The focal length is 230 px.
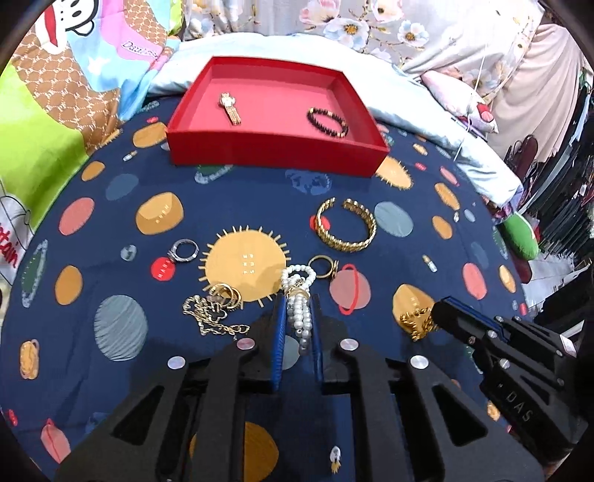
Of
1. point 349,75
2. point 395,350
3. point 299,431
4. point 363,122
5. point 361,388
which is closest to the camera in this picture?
point 361,388

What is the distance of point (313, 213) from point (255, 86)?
0.906ft

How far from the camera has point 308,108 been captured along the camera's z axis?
31.8 centimetres

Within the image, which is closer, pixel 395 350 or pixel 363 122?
pixel 395 350

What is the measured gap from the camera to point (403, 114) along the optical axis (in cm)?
41.0

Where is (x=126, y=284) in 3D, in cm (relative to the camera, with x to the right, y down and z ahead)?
(-12.7, 3.3, 13.3)

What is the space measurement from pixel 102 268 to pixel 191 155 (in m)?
0.14

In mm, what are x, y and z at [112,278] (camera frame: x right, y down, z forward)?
(-142, 29, 131)

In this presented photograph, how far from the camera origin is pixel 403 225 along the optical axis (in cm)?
22.9

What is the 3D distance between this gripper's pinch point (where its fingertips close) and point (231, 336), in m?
0.05

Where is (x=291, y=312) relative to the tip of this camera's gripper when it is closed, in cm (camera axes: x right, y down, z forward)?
(-0.3, 0.5, -1.0)

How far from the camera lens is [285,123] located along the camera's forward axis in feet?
0.93

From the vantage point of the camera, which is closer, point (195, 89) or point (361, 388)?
point (361, 388)

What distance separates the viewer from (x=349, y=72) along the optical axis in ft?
1.88

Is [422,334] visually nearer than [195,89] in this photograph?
Yes

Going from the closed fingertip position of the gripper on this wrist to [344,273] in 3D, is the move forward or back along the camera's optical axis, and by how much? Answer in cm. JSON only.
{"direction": "forward", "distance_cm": 5.1}

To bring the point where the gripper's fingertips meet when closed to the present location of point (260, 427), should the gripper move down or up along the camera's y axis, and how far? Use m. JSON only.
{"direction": "down", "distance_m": 0.079}

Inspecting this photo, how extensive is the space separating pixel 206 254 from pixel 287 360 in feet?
0.32

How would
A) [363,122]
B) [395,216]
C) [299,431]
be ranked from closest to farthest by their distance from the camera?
[299,431] < [395,216] < [363,122]

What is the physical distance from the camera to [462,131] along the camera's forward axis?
57.9 centimetres

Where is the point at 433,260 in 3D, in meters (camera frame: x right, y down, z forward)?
(0.144, 0.021, 0.210)

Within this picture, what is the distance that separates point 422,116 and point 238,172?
51.7 cm

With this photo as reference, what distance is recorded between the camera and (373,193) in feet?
0.82

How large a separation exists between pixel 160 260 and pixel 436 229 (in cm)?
29.0

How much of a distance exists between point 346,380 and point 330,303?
3.87 inches

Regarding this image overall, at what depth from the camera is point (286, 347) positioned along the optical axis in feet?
0.45

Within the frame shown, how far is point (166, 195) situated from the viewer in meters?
0.19
